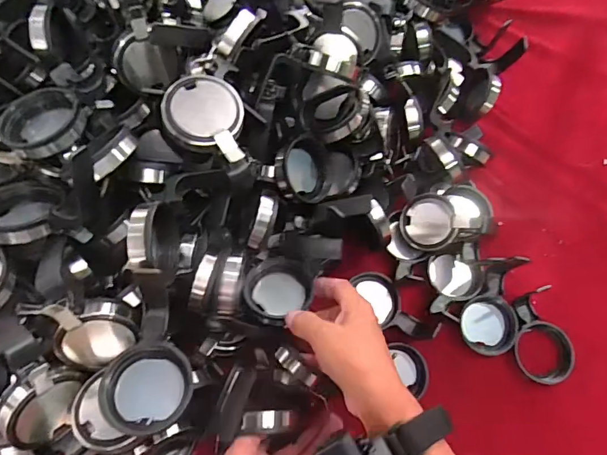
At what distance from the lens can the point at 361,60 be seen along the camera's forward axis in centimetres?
51.9

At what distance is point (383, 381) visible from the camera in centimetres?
34.5

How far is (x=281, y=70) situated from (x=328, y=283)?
0.244m

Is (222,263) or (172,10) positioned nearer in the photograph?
(222,263)

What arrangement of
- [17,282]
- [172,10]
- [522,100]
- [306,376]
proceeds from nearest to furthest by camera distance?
[17,282] → [306,376] → [172,10] → [522,100]

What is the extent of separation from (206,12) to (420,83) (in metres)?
0.299

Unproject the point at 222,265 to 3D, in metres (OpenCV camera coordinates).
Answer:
(-0.076, 0.036, 0.422)

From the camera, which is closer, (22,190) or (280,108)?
(22,190)

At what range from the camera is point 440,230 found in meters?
0.534

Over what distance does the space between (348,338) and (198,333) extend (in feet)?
0.623

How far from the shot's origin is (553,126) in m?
0.666

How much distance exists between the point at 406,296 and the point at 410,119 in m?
0.225

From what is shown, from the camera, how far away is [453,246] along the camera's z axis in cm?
56.7

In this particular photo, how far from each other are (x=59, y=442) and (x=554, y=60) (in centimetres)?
81.3

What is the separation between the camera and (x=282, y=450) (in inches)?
17.68

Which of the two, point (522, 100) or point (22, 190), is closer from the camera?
point (22, 190)

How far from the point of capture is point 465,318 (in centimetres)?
55.9

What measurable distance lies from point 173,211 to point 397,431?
26.6 centimetres

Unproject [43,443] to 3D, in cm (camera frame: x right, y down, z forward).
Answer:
(-22.4, 18.7, 39.2)

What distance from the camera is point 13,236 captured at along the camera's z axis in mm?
395

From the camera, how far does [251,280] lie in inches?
18.19

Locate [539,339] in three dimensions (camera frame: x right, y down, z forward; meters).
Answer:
(0.293, 0.139, 0.538)

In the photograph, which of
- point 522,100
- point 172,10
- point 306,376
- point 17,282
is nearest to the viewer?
point 17,282
